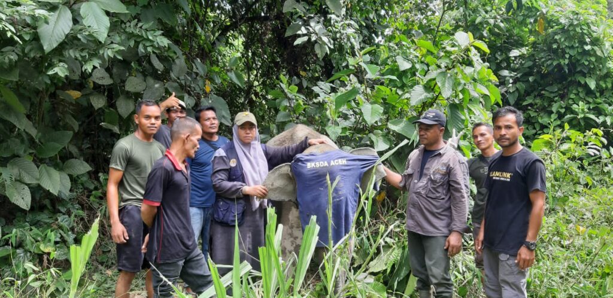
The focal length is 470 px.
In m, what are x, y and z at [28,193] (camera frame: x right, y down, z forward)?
(-2.05, 0.33, 3.48)

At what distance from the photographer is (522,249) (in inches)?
98.3

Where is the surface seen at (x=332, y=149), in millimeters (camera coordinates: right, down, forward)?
(147, 5, 2672)

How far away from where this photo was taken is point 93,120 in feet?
14.7

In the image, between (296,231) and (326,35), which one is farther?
(326,35)

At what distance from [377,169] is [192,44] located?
2.98m

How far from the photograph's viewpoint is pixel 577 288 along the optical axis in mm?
3217

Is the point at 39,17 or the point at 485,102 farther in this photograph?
the point at 485,102

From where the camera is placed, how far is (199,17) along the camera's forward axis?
5.13m

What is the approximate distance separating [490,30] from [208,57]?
4107 mm

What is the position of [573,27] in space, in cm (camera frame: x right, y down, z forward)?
(364, -165, 643)

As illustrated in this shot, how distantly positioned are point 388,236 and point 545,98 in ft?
14.4

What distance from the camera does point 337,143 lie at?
4137 mm

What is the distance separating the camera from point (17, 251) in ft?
11.6

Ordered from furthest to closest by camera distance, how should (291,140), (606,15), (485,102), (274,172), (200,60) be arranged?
(606,15) → (200,60) → (485,102) → (291,140) → (274,172)

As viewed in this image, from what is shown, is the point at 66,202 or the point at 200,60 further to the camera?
the point at 200,60

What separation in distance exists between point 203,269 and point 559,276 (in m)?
2.49

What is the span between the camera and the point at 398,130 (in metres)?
3.71

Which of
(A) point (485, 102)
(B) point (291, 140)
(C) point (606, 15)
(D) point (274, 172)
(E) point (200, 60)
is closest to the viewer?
(D) point (274, 172)

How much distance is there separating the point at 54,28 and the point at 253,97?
2.99 metres

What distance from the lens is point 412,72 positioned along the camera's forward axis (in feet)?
13.6

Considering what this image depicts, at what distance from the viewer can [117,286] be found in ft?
9.33

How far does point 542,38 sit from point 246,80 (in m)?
4.38
